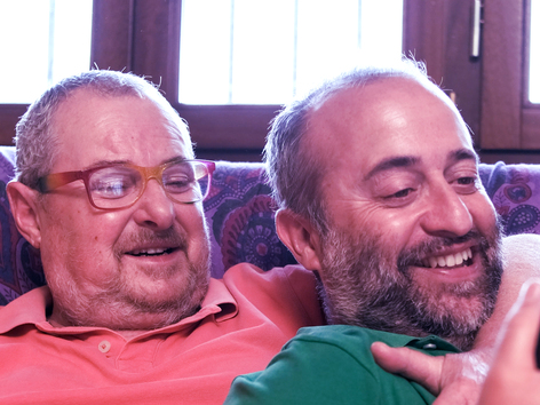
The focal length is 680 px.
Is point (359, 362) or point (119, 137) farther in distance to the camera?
point (119, 137)

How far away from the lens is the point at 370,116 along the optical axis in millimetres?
1243

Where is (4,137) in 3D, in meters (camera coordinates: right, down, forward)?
(-0.86, -0.21, 2.38)

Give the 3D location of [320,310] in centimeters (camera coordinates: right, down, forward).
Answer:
(12, 25, 153)

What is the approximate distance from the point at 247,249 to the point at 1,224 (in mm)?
551

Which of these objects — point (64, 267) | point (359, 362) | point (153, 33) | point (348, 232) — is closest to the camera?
point (359, 362)

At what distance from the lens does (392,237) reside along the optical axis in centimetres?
118

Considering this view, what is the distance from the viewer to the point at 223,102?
2332 millimetres

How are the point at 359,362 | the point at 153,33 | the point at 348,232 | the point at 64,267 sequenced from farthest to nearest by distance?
the point at 153,33
the point at 64,267
the point at 348,232
the point at 359,362

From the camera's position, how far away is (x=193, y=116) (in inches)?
89.6

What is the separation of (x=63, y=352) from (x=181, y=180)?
16.3 inches

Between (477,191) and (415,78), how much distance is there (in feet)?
0.85

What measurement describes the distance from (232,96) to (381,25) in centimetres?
56

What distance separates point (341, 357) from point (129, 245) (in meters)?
0.66

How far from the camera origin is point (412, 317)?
3.87 ft

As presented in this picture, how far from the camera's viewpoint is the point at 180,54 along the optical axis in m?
2.30

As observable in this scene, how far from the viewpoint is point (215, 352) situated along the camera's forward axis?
132cm

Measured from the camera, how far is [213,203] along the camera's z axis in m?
1.70

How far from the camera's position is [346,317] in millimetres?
1298

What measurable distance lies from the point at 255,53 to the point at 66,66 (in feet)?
2.15

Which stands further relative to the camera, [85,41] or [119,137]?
[85,41]

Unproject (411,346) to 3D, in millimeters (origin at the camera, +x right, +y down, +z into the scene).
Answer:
(213, 217, 1002)

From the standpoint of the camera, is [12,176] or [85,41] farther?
[85,41]
